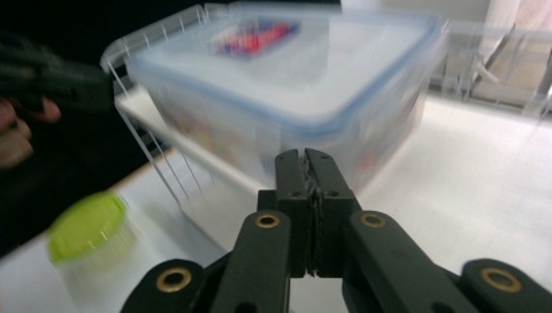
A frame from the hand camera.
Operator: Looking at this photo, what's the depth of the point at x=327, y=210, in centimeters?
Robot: 8 cm.
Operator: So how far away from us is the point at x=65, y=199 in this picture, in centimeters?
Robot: 113 cm.
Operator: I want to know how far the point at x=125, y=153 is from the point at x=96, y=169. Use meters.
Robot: 0.13 m.
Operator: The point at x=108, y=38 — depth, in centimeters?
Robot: 109 cm.
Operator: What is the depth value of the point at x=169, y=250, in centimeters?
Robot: 41 cm.
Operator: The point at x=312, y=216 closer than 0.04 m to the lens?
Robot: Nope.
